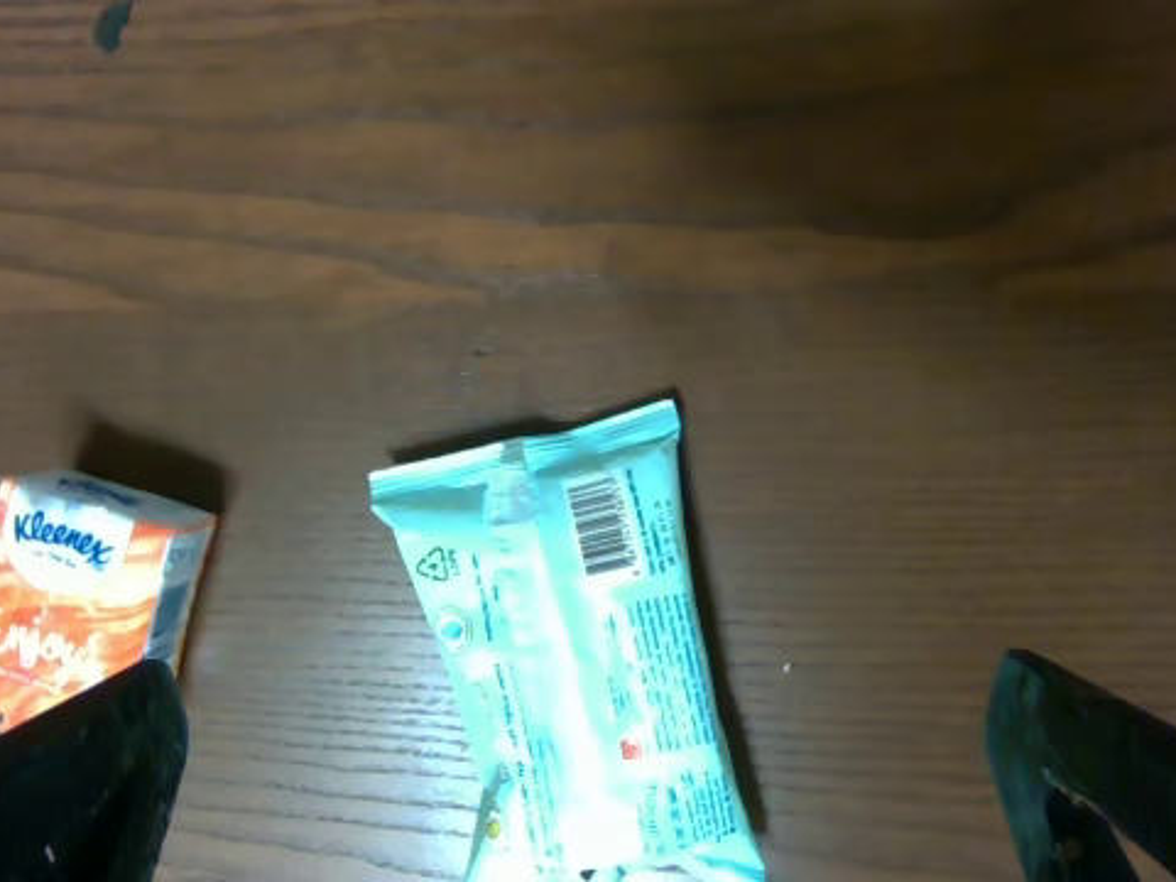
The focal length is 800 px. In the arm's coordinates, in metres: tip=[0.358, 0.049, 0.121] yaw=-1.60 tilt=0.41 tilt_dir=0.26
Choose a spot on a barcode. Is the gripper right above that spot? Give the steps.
Barcode: pixel (596, 503)
Going straight down, the gripper lands at: (625, 559)
Error right in the image: about -0.008 m
Error up in the image: about 0.014 m
Image right, in the arm's axes = (cos(yaw), sin(yaw)) = (cos(-1.60), sin(-1.60)) = (-0.029, -1.000)
Image up, in the arm's axes = (-sin(yaw), cos(yaw)) = (1.000, -0.029)
Move = error right * image right + error up * image up = -0.008 * (-0.029, -1.000) + 0.014 * (1.000, -0.029) = (0.014, 0.008) m
New position = tip + move = (0.358, 0.049) + (0.014, 0.008) = (0.372, 0.057) m
Distance to move = sqrt(0.014^2 + 0.008^2) = 0.016 m
Lined up (within 0.02 m)? 0.016 < 0.02, so yes
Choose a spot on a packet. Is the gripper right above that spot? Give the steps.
Packet: pixel (96, 550)
Going straight down, the gripper lands at: (625, 559)
Error right in the image: about -0.142 m
Error up in the image: about 0.000 m
Image right, in the arm's axes = (cos(yaw), sin(yaw)) = (cos(-1.60), sin(-1.60)) = (-0.029, -1.000)
Image up, in the arm's axes = (-sin(yaw), cos(yaw)) = (1.000, -0.029)
Move = error right * image right + error up * image up = -0.142 * (-0.029, -1.000) + 0.000 * (1.000, -0.029) = (0.004, 0.142) m
New position = tip + move = (0.358, 0.049) + (0.004, 0.142) = (0.362, 0.191) m
Distance to move = sqrt(0.004^2 + 0.142^2) = 0.142 m
Lined up (within 0.02 m)? 0.142 >= 0.02, so no
